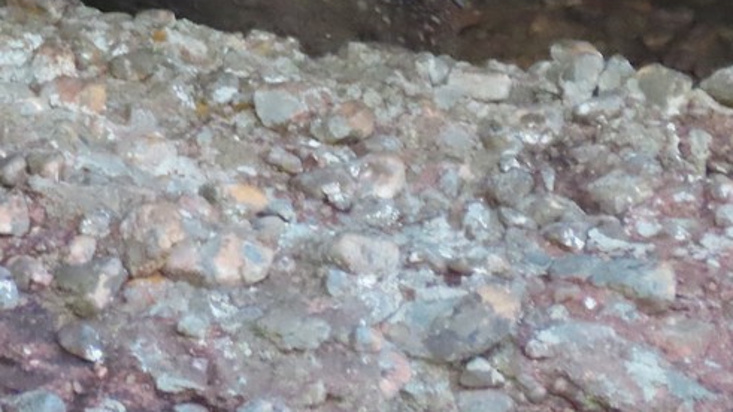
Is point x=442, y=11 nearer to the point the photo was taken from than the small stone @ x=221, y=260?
no

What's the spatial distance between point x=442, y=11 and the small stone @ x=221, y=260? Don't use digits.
thirty-four centimetres

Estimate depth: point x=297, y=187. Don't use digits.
one hundred seventeen centimetres

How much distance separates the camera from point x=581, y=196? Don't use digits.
one hundred eighteen centimetres

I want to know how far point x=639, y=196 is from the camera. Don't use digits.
one hundred seventeen centimetres

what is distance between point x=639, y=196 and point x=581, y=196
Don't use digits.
two centimetres

